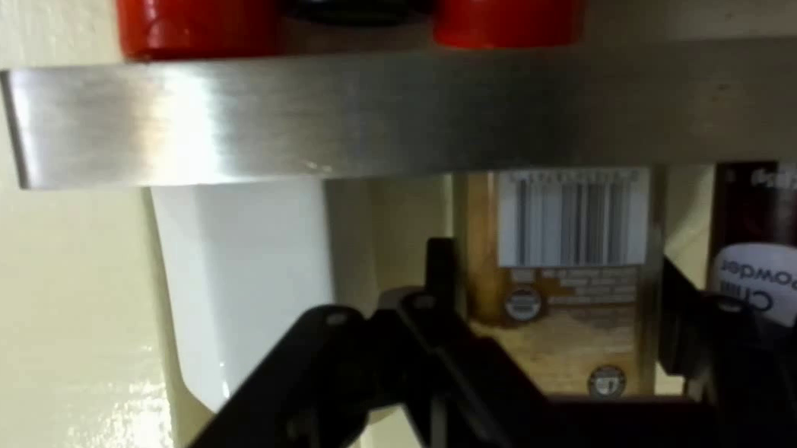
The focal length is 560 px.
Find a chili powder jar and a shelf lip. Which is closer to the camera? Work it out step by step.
Chili powder jar: at (789, 273), depth ≈ 13.6 cm
Shelf lip: at (402, 115), depth ≈ 11.5 cm
Compare the depths: 11.5 < 13.6
Closer: shelf lip
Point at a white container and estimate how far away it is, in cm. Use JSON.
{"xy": [250, 273], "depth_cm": 14.5}
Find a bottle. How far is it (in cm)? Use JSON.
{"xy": [566, 318], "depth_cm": 13.3}
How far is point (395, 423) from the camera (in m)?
0.22
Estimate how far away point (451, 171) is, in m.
0.12
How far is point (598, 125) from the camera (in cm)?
11.6
